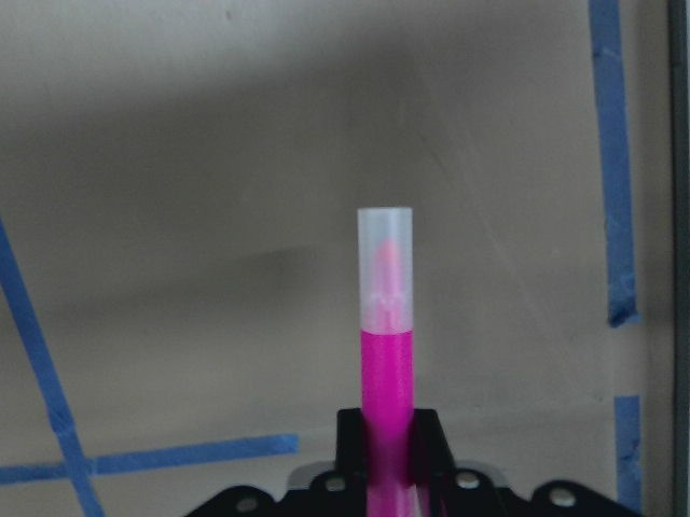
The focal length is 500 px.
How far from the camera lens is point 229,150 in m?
0.188

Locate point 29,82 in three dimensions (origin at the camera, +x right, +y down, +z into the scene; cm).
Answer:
(-11.9, -6.7, 18.6)

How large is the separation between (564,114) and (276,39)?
106 mm

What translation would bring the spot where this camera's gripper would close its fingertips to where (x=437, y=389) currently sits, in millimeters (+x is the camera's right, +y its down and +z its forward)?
(25, -4, 48)

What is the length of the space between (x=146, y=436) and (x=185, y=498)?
35mm

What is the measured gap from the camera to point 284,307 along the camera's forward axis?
0.203 metres

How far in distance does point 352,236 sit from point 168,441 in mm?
124

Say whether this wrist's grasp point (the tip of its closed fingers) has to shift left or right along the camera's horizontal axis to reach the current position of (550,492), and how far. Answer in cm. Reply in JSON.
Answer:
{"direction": "right", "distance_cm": 3.0}

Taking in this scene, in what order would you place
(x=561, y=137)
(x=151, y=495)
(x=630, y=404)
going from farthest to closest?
(x=151, y=495) → (x=630, y=404) → (x=561, y=137)

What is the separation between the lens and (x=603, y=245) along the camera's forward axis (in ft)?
0.621

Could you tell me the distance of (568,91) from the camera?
176 millimetres

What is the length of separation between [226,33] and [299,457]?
0.572 ft

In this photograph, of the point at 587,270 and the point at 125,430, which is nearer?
the point at 587,270

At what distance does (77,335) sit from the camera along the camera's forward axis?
212 mm

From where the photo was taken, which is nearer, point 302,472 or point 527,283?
point 527,283

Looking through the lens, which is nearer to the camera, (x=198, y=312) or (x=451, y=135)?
(x=451, y=135)

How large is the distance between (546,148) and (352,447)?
0.411ft

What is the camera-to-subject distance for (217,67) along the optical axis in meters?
0.181

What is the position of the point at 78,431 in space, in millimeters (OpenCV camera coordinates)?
(-121, 77, 224)

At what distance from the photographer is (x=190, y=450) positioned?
223mm

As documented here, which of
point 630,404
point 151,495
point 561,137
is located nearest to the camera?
point 561,137

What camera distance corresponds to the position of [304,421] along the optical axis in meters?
0.216

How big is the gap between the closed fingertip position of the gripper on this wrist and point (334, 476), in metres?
0.048

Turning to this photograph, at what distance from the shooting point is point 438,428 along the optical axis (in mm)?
142

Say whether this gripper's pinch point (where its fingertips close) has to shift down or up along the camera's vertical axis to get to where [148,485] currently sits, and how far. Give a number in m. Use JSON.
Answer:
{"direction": "down", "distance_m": 0.046}

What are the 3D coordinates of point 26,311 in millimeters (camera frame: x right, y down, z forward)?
(-135, 22, 210)

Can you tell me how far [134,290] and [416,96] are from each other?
135 millimetres
